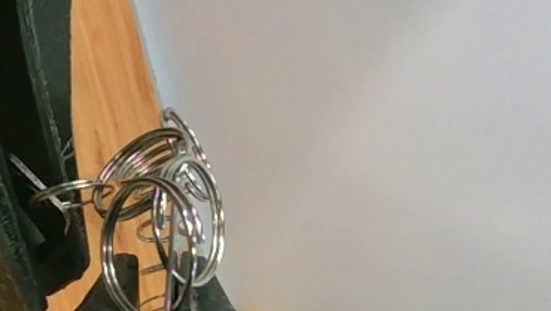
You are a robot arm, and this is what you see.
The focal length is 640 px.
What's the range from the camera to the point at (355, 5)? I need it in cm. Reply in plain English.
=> In camera coordinates, the point at (355, 5) has a depth of 74.2 cm.
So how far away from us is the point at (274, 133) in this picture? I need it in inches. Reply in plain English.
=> The point at (274, 133) lies at roughly 30.6 in from the camera.
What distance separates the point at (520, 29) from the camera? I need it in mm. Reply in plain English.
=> Measured from the camera, the point at (520, 29) is 670 mm away.
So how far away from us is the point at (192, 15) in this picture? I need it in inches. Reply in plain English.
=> From the lens, the point at (192, 15) is about 33.0 in away.
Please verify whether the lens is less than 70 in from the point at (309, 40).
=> yes
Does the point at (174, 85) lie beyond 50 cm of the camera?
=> yes
